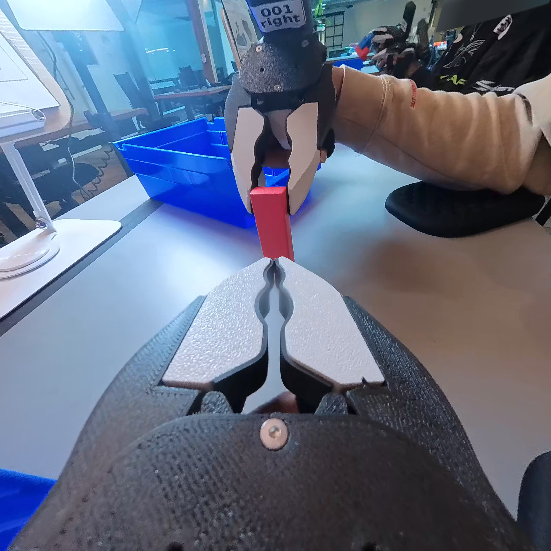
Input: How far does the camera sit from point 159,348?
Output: 7.3 cm
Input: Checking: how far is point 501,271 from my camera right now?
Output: 23.3 cm
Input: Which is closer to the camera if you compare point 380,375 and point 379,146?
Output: point 380,375
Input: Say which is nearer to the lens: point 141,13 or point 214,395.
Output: point 214,395
